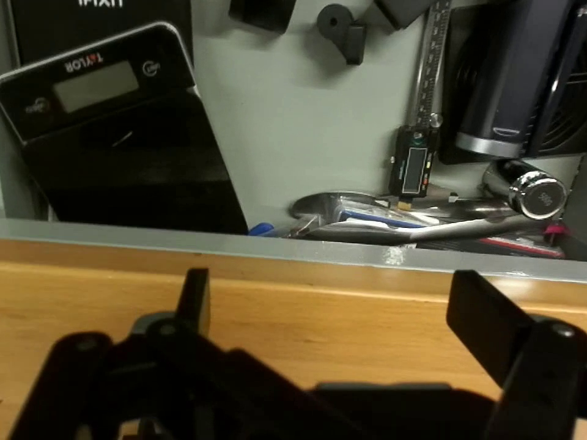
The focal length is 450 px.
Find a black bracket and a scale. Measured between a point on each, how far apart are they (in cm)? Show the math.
Black bracket: at (343, 29), depth: about 33.3 cm
Scale: at (101, 104), depth: about 34.7 cm
Difference in the image plane: about 19.1 cm
Depth difference = 34.7 - 33.3 = 1.4 cm
Distance = sqrt(difference in the image plane^2 + depth difference^2) = sqrt(19.1^2 + 1.4^2) = 19.2 cm
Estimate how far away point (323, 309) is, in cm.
28.8
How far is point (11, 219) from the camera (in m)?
0.343
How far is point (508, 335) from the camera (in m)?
0.126
